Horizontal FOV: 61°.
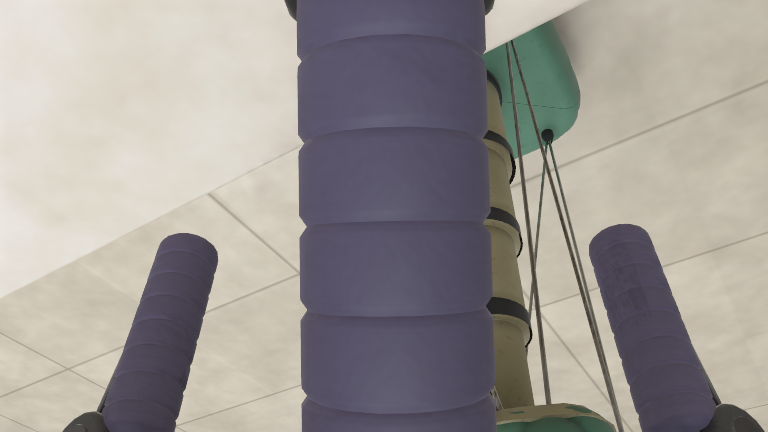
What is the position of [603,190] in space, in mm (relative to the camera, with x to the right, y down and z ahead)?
(644, -75, 1905)

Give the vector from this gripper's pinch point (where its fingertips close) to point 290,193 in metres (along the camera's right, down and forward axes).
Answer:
(-0.280, -0.053, 1.793)

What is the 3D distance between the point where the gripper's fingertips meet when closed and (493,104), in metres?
1.213

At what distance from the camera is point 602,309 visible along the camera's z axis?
2.335 metres

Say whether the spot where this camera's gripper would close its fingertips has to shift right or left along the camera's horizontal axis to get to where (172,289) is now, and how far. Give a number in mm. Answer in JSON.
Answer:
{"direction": "left", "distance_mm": 48}

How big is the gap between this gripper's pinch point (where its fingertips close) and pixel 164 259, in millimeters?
58

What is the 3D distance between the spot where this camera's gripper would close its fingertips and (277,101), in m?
0.442

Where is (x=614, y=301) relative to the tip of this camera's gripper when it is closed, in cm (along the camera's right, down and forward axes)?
(4.5, 3.2, 0.4)

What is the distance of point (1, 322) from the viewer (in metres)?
2.426

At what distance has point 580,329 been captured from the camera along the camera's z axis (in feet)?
7.968

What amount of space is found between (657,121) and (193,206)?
1344mm

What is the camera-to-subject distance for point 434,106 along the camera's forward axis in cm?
4.1

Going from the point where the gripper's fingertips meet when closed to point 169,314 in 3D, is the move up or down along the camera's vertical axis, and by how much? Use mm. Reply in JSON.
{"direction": "down", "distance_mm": 34}

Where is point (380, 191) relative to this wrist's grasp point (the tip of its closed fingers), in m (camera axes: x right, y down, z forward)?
(-0.003, 0.012, -0.091)

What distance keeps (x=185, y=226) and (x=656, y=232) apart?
147.7cm

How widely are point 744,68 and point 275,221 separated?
53.07 inches

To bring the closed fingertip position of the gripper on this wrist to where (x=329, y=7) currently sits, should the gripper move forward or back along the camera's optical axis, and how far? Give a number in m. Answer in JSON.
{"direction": "back", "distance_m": 0.090}

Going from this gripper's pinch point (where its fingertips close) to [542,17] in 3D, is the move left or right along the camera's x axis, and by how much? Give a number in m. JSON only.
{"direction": "right", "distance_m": 0.118}

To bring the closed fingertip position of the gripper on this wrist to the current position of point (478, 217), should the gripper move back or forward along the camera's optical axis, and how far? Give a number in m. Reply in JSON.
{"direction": "back", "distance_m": 0.088}

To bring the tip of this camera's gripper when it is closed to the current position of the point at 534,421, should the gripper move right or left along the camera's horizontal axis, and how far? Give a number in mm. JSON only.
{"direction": "right", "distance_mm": 160}
